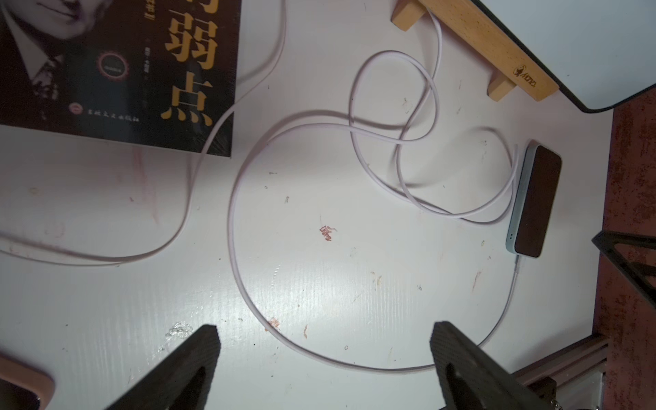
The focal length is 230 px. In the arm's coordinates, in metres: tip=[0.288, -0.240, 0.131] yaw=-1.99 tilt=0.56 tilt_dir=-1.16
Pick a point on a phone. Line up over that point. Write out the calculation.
Phone: pixel (535, 202)
Where the gripper would land: (274, 255)
Error right in the image ≈ 0.371 m
Error up in the image ≈ 0.033 m
Image right, in the arm's axes = (cos(yaw), sin(yaw)) = (cos(-1.99), sin(-1.99)) = (-0.407, -0.913)
Image up, in the arm's axes = (-sin(yaw), cos(yaw)) = (0.913, -0.407)
Move = error right × image right + error up × image up = 0.371 × (-0.407, -0.913) + 0.033 × (0.913, -0.407) = (-0.121, -0.352) m
New position = tip + move = (0.288, -0.240) + (-0.121, -0.352) = (0.167, -0.592) m
Length of the move = √((-0.121)² + (-0.352)²) = 0.372 m
Lined up before the move (within 0.02 m)? 0.372 ≥ 0.02, so no
